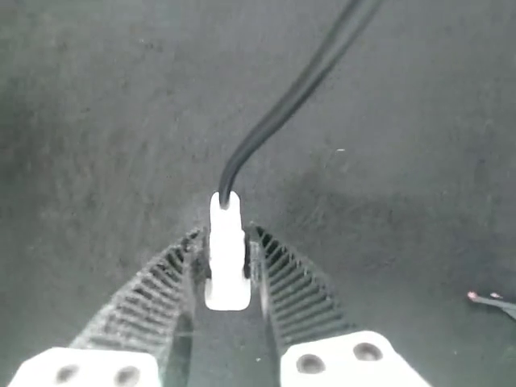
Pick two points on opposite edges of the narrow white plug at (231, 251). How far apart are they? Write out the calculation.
True size ≈ 1.2 cm
Opposite edges: (209, 251), (245, 251)
Size in the image = 245 - 209 = 36 px
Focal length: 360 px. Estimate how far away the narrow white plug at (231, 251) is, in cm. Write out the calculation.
Distance from the camera = focal length * true size / size in the image = 360 * 1.2 / 36 = 12.0 cm
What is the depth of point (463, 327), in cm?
17.1
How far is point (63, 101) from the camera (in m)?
0.16
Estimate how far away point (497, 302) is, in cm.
17.2
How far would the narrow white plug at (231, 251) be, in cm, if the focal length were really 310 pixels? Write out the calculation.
Distance from the camera = focal length * true size / size in the image = 310 * 1.2 / 36 = 10.3 cm
